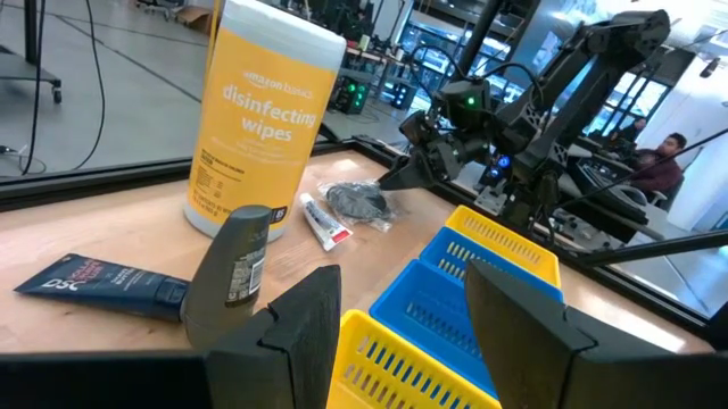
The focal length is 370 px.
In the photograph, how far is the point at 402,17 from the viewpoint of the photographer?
494.6cm

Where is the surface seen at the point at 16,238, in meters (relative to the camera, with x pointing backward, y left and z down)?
(-0.270, 0.260, 0.022)

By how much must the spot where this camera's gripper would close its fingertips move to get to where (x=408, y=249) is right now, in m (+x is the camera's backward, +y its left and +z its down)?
(-0.384, -0.046, 0.035)

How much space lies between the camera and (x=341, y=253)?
0.421 m

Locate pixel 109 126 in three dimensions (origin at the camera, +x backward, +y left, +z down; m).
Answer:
(-2.274, 1.603, -0.512)

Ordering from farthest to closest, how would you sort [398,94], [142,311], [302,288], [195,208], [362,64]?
[398,94]
[362,64]
[195,208]
[142,311]
[302,288]

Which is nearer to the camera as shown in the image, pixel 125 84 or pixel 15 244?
pixel 15 244

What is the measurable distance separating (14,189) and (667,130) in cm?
517.1

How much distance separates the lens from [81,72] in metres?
2.891

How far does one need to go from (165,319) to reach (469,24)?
504.1 cm

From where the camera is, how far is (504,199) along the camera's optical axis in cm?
82.2

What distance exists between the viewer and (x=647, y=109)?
401.6cm

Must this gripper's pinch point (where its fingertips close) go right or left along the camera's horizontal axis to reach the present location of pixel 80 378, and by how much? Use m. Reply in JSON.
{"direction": "left", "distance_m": 0.039}

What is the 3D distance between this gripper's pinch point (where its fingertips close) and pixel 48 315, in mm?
246

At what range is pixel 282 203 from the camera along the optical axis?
1.209 feet

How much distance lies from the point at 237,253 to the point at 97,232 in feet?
0.580

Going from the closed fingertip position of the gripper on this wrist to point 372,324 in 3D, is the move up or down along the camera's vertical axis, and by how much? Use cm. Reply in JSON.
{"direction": "down", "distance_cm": 5.9}

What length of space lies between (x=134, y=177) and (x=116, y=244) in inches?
4.11

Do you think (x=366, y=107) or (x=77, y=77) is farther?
(x=366, y=107)

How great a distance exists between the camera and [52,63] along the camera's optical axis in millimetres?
2843

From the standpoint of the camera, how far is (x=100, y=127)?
2.201 m

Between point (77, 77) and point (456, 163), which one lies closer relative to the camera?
point (456, 163)

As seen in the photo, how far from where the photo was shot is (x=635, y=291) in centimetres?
62.6

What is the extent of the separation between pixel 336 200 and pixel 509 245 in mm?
259

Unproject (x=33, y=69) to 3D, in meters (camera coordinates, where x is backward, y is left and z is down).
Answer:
(-2.218, 2.026, -0.844)

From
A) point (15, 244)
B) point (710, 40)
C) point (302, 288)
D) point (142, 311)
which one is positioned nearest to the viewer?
point (302, 288)

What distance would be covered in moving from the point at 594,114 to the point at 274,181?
0.561 meters
